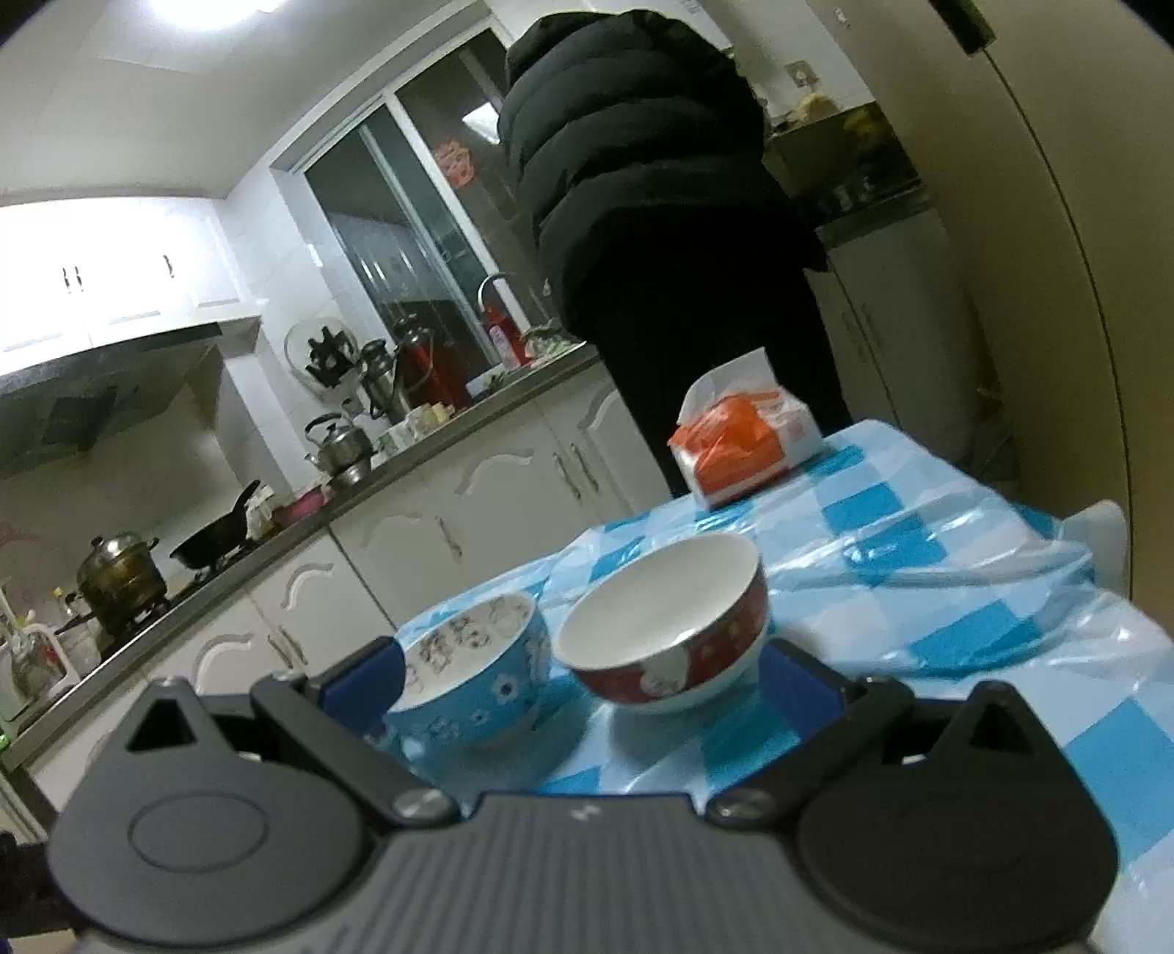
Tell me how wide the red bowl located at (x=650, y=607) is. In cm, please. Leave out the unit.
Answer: 9.0
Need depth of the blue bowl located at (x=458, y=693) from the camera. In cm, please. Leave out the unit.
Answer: 25.1
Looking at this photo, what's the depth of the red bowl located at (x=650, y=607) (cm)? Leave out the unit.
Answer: 27.4
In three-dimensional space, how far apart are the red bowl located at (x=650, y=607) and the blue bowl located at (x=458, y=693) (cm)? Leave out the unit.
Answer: 10.5
